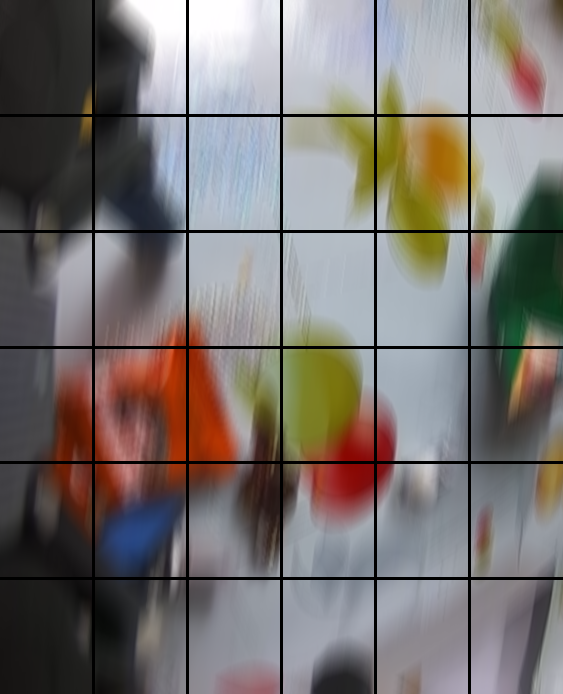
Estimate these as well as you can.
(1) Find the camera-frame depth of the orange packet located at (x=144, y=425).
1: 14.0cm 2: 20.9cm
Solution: 1: 14.0cm
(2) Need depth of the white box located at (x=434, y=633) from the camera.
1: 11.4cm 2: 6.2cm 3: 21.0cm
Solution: 3: 21.0cm
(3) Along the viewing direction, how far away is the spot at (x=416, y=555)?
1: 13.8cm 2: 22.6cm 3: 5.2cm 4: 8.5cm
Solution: 2: 22.6cm
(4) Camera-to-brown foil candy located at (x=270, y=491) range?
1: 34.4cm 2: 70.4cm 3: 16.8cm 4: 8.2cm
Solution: 3: 16.8cm
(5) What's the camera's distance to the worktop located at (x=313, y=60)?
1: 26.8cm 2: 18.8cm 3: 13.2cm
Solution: 2: 18.8cm
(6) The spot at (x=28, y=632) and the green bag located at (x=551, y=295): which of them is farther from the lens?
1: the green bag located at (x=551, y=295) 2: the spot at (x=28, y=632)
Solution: 1: the green bag located at (x=551, y=295)
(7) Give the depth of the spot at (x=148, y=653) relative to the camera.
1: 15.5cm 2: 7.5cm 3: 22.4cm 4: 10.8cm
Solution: 1: 15.5cm
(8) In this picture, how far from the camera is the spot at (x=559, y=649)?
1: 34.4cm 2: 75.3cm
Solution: 1: 34.4cm
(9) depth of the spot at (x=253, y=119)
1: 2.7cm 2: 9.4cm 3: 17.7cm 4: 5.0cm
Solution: 3: 17.7cm
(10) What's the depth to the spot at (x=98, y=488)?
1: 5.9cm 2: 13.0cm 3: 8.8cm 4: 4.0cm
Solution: 2: 13.0cm
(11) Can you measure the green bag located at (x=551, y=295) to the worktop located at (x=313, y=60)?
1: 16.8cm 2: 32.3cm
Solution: 1: 16.8cm
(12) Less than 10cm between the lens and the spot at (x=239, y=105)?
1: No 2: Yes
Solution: 1: No
